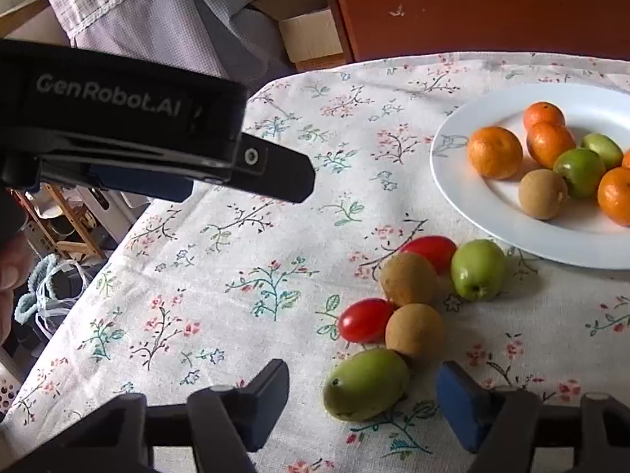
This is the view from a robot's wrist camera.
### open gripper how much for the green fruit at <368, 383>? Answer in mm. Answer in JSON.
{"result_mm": 25}

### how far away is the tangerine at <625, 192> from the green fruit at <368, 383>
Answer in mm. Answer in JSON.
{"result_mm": 165}

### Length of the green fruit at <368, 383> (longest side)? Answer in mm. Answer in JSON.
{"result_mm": 37}

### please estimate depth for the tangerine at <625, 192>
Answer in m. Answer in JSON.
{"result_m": 0.189}

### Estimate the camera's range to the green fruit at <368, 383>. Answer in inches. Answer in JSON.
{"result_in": 6.3}

